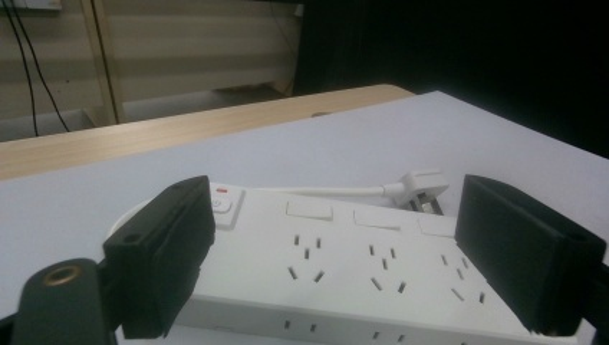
the plug depth from viewpoint: 236 mm
depth at the point at (x=220, y=197): 195 mm
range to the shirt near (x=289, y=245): Not in frame
further back: the point at (x=414, y=128) or the power strip near (x=345, y=273): The point at (x=414, y=128)
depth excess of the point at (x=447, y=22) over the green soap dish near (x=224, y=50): Not in view
